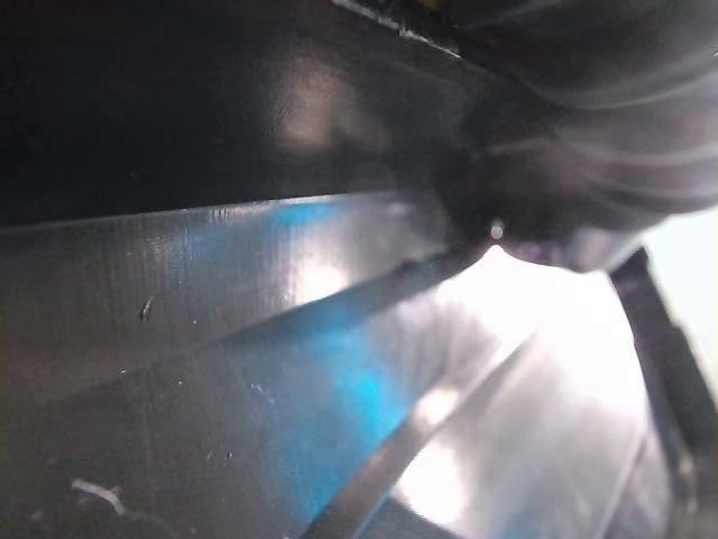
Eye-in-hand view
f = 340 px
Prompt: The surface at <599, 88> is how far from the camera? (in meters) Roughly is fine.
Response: The range from the camera to the surface at <599, 88> is 0.04 m.

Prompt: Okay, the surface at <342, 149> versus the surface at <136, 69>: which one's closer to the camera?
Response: Of the surface at <342, 149> and the surface at <136, 69>, the camera is closer to the surface at <136, 69>.

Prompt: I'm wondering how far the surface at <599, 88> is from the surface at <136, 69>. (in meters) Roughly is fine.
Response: The distance separating the surface at <136, 69> and the surface at <599, 88> is roughly 0.05 m.

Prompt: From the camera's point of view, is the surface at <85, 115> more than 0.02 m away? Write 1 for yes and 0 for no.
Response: 1

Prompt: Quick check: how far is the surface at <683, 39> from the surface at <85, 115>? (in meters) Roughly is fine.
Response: From the surface at <683, 39> to the surface at <85, 115> it is 0.07 m.

